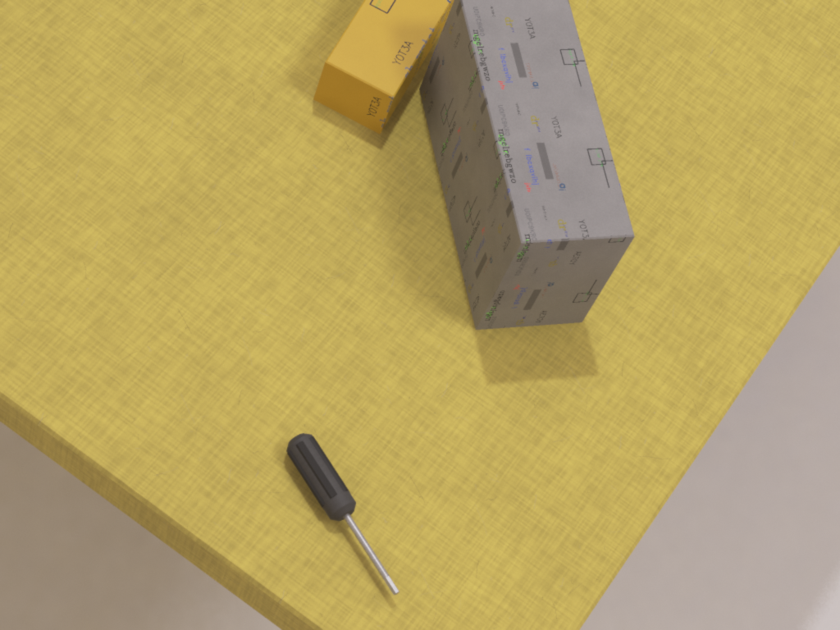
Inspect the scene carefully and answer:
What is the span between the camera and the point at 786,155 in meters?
1.262

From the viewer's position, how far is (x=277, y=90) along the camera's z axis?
1.198 m

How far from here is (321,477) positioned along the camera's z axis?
3.495 feet

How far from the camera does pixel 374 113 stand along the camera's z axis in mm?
1186

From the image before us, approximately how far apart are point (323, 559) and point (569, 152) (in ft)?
0.830

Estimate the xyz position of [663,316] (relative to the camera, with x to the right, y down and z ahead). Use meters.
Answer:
(0.140, 0.001, 1.183)

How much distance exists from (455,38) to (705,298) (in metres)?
0.211

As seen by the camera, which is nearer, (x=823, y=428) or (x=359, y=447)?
(x=359, y=447)

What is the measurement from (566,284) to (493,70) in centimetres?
12.3

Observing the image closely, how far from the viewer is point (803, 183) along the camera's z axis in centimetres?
125.4

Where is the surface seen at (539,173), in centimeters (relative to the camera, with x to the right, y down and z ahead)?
(6.3, -7.5, 109.2)

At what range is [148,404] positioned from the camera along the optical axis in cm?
108.2

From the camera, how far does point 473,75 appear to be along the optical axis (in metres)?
1.124

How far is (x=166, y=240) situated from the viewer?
1133 millimetres

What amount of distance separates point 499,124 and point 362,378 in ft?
0.513

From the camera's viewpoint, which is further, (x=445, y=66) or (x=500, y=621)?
(x=445, y=66)

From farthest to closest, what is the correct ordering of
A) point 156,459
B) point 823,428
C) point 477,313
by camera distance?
1. point 823,428
2. point 477,313
3. point 156,459
